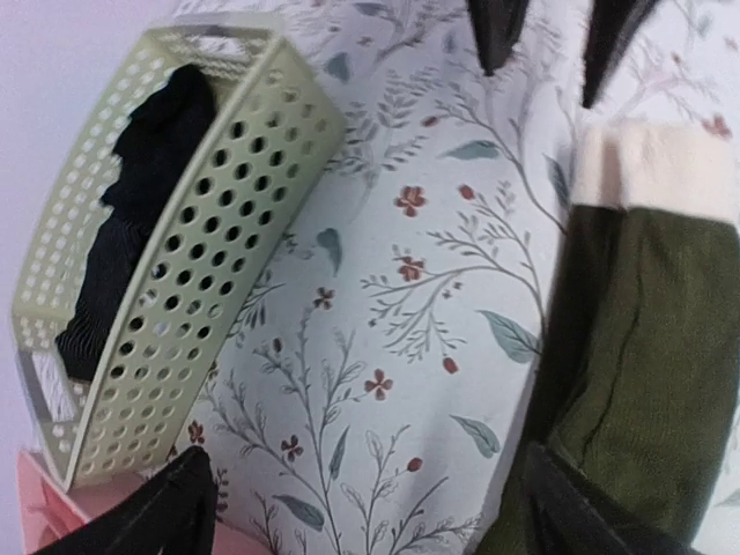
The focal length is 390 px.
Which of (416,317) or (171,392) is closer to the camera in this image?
(416,317)

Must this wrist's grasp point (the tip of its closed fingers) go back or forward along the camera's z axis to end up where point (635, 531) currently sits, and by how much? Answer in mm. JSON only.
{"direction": "back", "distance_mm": 44}

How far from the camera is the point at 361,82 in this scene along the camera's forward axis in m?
0.233

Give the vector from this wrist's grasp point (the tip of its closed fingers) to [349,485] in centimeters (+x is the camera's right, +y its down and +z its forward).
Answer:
(-0.9, 5.4, 8.4)

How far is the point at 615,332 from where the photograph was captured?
11.3 cm

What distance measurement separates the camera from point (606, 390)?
0.113 metres

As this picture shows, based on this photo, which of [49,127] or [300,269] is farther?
[49,127]

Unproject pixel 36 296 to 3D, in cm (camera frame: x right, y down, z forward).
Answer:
(-30.4, 2.2, 27.5)

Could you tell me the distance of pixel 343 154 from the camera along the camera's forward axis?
22.5 centimetres

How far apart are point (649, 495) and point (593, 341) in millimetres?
69

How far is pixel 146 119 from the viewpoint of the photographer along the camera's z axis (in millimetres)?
262

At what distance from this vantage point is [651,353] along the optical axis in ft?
0.360

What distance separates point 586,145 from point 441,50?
0.117 meters

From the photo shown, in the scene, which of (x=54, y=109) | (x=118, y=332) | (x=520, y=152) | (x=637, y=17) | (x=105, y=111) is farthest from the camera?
(x=54, y=109)

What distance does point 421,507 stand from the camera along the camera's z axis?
160mm

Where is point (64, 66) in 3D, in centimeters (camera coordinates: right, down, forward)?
(-36.8, -25.0, 33.5)

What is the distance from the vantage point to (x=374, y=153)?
0.707 ft

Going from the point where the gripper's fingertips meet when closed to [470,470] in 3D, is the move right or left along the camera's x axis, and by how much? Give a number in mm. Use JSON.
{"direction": "right", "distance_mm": 45}

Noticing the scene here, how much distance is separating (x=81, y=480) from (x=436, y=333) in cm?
22.3

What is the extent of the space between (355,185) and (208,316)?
110mm

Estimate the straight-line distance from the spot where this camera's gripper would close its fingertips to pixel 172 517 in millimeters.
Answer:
50

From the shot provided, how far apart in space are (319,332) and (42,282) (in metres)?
0.282

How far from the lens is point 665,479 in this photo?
0.104m

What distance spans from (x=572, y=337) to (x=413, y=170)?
0.115 m

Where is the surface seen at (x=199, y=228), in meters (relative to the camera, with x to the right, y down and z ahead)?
(-0.079, -0.021, 0.173)

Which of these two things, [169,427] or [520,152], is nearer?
[520,152]

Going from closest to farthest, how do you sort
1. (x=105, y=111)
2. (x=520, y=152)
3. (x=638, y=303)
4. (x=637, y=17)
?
(x=637, y=17) < (x=638, y=303) < (x=520, y=152) < (x=105, y=111)
